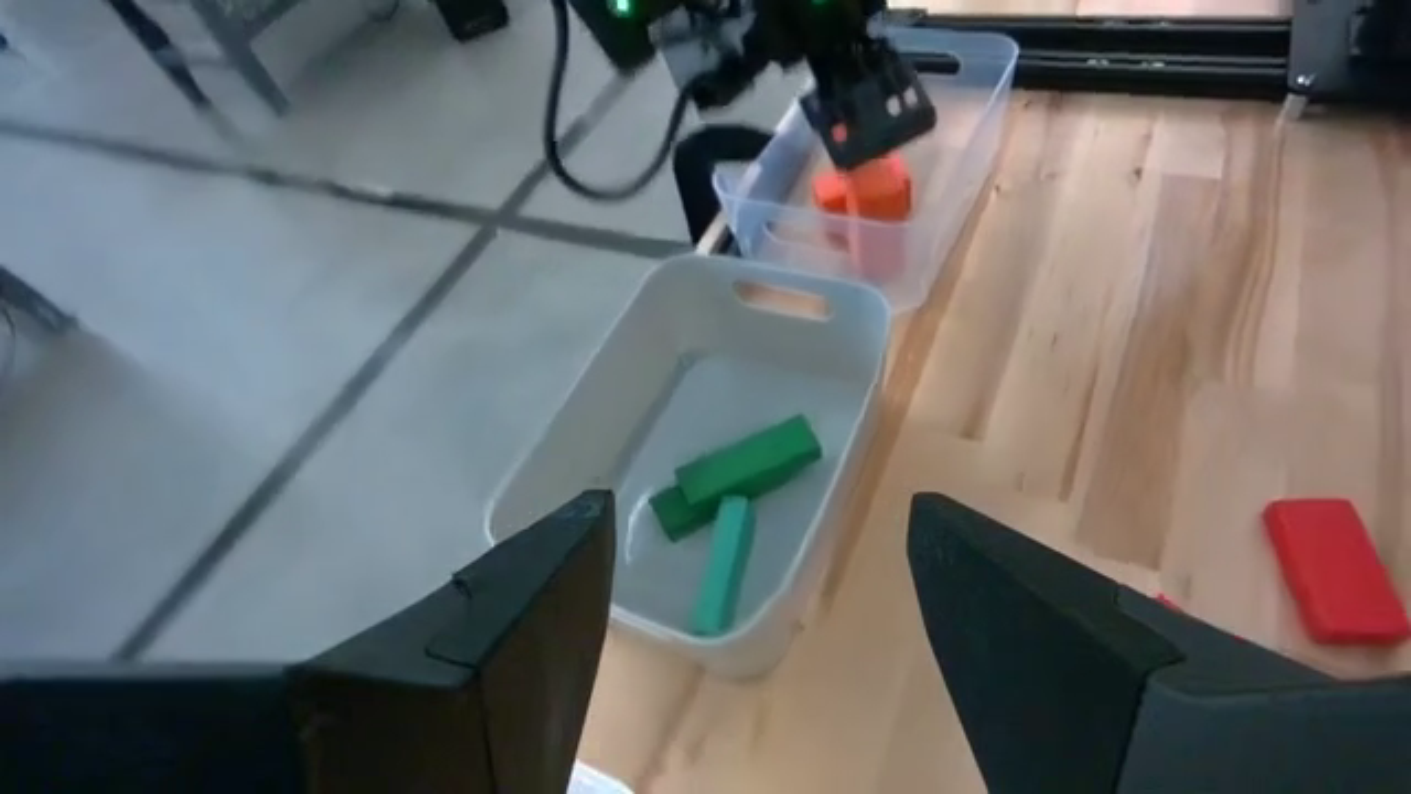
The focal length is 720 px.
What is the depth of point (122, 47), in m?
3.880
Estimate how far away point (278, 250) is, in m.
2.443
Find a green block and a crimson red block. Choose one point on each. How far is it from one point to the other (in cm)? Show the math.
Green block: pixel (757, 464), depth ≈ 37.0 cm
Crimson red block: pixel (1334, 574), depth ≈ 29.5 cm
Gap in the image plane ≈ 24.0 cm
Depth gap = 37.0 - 29.5 = 7.5 cm
Distance = √(gap in the image plane² + depth gap²) = √(24.0² + 7.5²) = 25.1 cm
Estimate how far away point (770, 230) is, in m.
0.444
